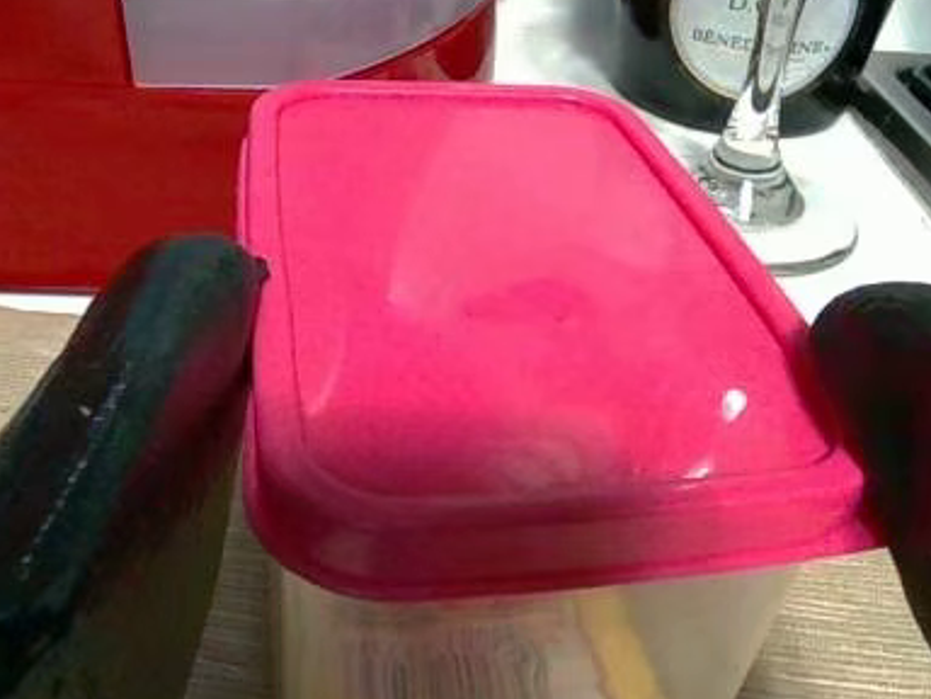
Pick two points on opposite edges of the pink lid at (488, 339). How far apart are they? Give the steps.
Physical size ≈ 5.8 cm
Opposite edges: (256, 342), (807, 337)
Size in pixels = √((807 − 256)² + (342 − 337)²) = 551 px
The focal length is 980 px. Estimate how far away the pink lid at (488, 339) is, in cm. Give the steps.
Depth = focal length × physical size ÷ size in pixels = 980 × 5.8 ÷ 551 = 10.3 cm
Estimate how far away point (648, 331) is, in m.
0.10
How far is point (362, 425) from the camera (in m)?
0.09
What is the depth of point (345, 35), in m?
0.20
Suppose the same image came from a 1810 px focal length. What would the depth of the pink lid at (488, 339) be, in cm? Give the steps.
Depth = focal length × physical size ÷ size in pixels = 1810 × 5.8 ÷ 551 = 19.1 cm
